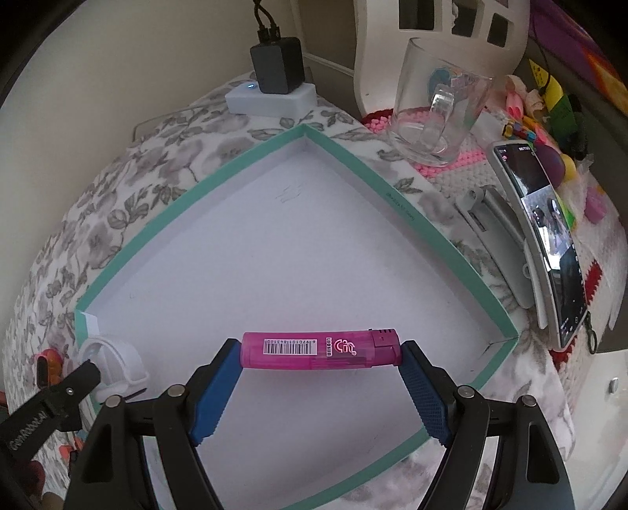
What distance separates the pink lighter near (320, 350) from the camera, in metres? Roughly 0.109m from the viewpoint.
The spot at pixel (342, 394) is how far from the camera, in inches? I'd say 5.2in.
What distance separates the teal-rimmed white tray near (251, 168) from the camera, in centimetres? Approximately 18.5cm.
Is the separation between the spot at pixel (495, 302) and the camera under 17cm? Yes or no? Yes.
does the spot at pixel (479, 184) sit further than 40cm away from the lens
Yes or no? No.
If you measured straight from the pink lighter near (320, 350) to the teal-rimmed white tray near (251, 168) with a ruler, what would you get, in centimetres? ~15.8cm
